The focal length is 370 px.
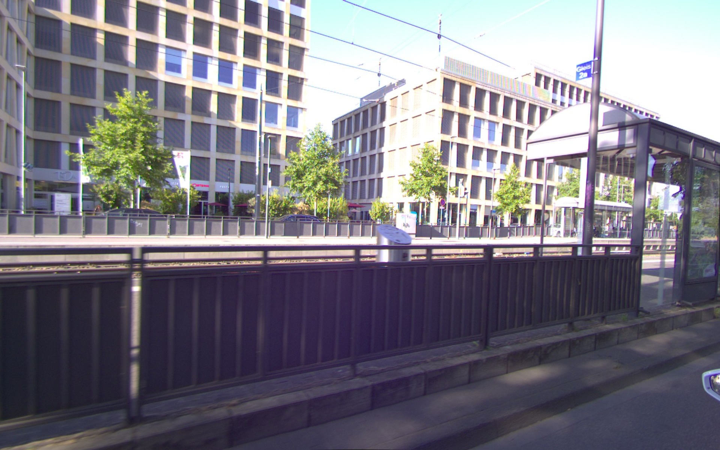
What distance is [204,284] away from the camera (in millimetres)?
5287

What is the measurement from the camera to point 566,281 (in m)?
4.19

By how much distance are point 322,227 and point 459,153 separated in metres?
34.0

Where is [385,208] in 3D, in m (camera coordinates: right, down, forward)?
(2.78, -2.28, 45.93)

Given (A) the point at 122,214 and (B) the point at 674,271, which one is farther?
(A) the point at 122,214

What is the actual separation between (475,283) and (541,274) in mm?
1035

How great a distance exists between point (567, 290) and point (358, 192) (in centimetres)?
5869

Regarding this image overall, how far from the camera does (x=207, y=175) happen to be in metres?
42.7

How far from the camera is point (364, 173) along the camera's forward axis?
60.4 metres

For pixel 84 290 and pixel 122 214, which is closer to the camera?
pixel 84 290

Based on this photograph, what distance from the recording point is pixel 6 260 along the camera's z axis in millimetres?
9116

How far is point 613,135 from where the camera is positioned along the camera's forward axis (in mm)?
5273

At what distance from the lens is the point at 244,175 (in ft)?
148

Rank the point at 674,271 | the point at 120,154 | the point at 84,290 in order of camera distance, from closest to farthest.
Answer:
the point at 84,290, the point at 674,271, the point at 120,154

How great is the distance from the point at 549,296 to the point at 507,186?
1659 inches

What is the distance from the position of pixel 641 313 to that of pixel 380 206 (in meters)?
40.6

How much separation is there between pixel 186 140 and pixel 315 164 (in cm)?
2061

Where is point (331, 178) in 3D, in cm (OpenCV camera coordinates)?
(-252, -384, 2973)

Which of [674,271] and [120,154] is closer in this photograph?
[674,271]

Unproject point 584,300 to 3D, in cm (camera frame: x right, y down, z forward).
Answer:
(266, 84, 443)

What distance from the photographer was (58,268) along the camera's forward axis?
8.45 meters

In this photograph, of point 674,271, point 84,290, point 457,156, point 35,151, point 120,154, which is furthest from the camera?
point 457,156

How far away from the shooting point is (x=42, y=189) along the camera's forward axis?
35.6 metres
